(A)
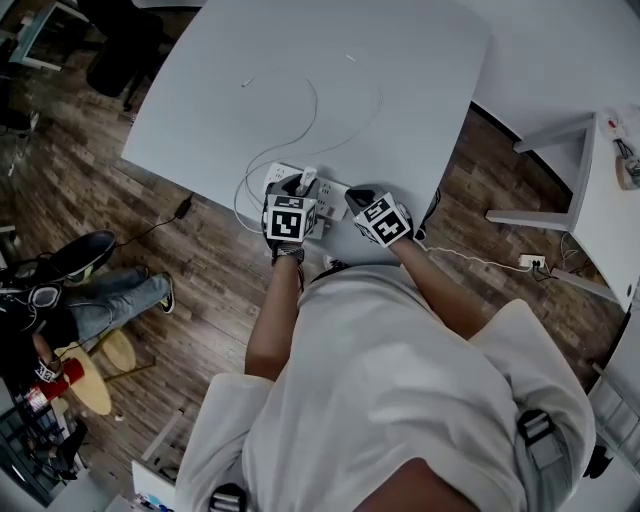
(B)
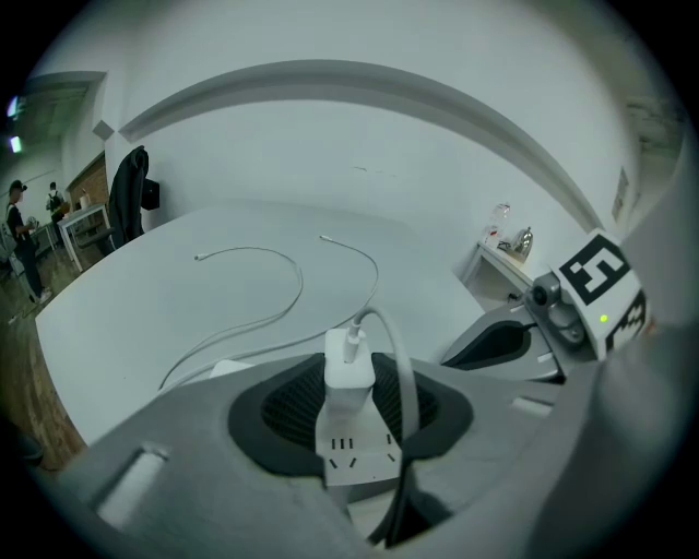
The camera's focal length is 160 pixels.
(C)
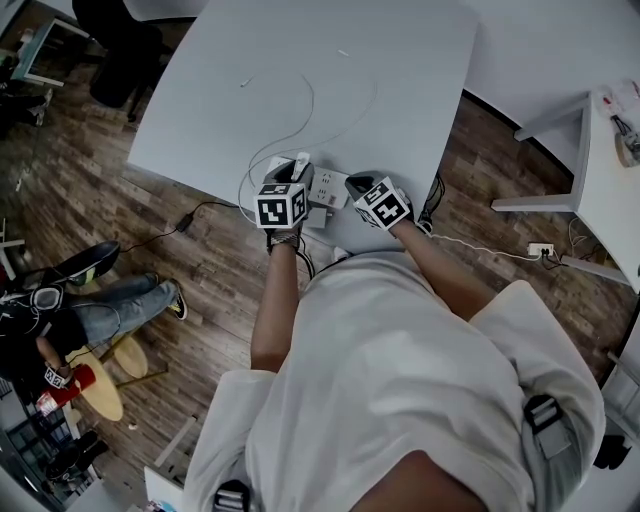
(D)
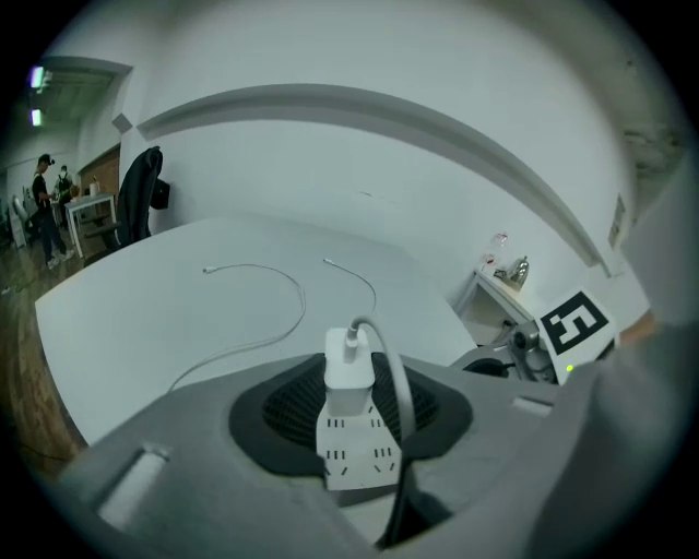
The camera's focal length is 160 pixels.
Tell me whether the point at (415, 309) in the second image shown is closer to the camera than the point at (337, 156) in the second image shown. Yes
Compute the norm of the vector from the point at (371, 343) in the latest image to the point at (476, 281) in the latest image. Estimated: 114.3 centimeters.
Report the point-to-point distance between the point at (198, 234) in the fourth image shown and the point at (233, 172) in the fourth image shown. I'd say 78.5 centimeters.
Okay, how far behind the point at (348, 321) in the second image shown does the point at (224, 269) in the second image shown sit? Around 4.8 centimeters deeper.
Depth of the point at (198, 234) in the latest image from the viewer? It's about 45.8 centimeters away.
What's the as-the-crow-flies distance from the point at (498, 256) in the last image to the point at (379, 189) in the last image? 96.0 centimeters or so.
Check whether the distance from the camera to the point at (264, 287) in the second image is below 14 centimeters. No
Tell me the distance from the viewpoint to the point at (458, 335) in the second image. The depth is 23.1 centimeters.
